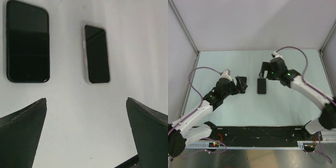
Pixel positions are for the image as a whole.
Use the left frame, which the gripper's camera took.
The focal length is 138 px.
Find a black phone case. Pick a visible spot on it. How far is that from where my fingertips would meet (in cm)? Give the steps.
Where the fingertips would meet: at (84, 100), depth ~ 14.9 cm
Black phone case: at (27, 41), depth ~ 25.4 cm
Ahead = object depth - fingertip depth = 25.4 - 14.9 = 10.5 cm
Right of the fingertips ~ -10.7 cm
Down from the fingertips ~ -9.6 cm
Total distance = sqrt(ahead**2 + right**2 + down**2) = sqrt(10.5**2 + (-10.7)**2 + (-9.6)**2) = 17.8 cm
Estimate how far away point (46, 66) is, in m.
0.272
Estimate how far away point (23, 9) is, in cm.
25.2
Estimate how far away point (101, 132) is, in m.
0.339
